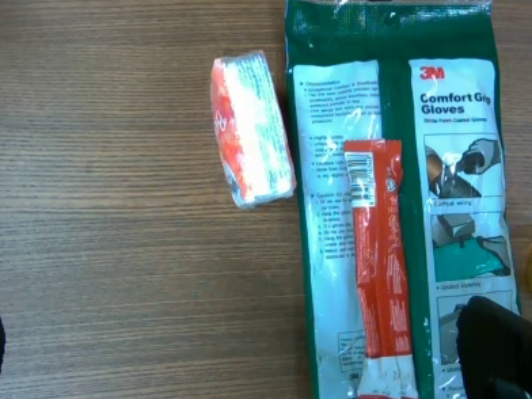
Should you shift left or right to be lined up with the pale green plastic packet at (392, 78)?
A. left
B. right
B
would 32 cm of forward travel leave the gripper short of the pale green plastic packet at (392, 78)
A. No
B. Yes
A
